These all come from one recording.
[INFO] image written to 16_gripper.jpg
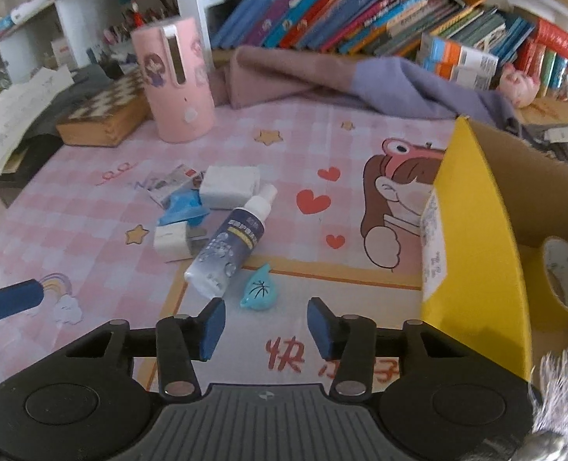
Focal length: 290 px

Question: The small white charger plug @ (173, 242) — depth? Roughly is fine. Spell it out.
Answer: Twenty-three centimetres.

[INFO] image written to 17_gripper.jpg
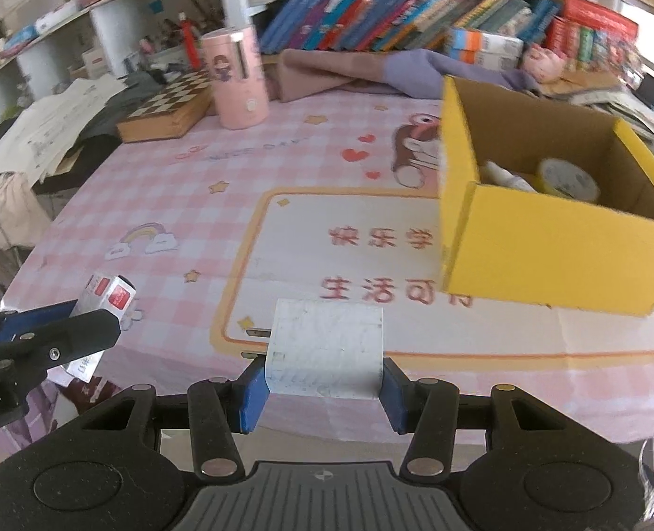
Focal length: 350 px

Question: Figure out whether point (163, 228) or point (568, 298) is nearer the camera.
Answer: Point (568, 298).

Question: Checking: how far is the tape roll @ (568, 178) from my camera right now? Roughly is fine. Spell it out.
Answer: Thirty-six centimetres.

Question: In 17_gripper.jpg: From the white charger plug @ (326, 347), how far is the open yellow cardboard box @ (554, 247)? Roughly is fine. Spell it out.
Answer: Twenty centimetres.

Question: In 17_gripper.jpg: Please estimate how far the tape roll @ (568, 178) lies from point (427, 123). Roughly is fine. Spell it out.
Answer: Twenty-three centimetres.

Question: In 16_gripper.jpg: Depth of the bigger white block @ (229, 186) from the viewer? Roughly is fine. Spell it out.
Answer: Twenty-seven centimetres.

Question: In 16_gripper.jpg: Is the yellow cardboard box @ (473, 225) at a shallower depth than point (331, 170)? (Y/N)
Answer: Y.

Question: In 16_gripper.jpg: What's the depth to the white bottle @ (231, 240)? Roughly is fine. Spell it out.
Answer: Twenty-two centimetres.

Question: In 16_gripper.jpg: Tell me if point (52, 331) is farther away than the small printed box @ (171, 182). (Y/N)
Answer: N.

